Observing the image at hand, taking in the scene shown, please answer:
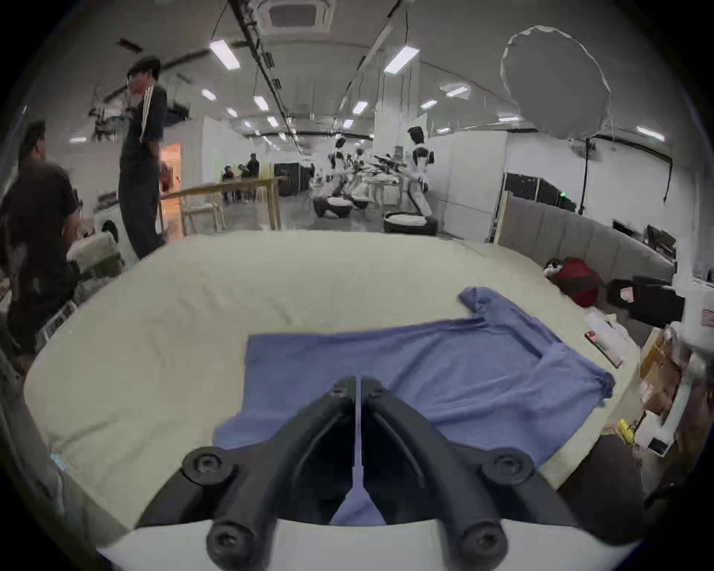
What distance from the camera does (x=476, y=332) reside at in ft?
1.29

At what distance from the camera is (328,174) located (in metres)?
3.52

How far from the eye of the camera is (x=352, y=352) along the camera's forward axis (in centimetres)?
32.6

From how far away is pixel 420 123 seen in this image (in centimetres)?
287.2

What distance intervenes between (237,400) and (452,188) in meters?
3.63

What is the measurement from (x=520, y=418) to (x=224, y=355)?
472 millimetres

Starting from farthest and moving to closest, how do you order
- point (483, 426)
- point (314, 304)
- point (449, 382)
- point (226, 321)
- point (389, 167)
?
1. point (389, 167)
2. point (314, 304)
3. point (226, 321)
4. point (449, 382)
5. point (483, 426)

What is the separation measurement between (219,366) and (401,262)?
0.62 metres

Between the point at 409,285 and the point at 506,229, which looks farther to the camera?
the point at 506,229

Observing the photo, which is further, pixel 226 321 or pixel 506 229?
pixel 506 229

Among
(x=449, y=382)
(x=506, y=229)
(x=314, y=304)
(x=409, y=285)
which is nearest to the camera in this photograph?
(x=449, y=382)

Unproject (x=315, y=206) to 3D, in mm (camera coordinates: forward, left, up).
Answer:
(3548, 735, 1415)

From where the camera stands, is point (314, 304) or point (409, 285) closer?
point (314, 304)

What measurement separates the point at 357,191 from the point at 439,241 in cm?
427.4

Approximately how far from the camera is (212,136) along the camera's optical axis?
454.9 cm

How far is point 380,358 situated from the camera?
1.040 ft

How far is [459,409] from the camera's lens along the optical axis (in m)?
0.23

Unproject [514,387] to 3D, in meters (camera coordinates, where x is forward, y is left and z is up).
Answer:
(0.260, -0.259, -0.167)

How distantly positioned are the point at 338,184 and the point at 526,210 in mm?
3275

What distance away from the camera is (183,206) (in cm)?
215.0

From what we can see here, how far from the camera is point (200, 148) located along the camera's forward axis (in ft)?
13.92

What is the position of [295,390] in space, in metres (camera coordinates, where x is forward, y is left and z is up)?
(0.256, 0.083, -0.141)

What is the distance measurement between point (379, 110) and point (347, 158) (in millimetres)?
2819
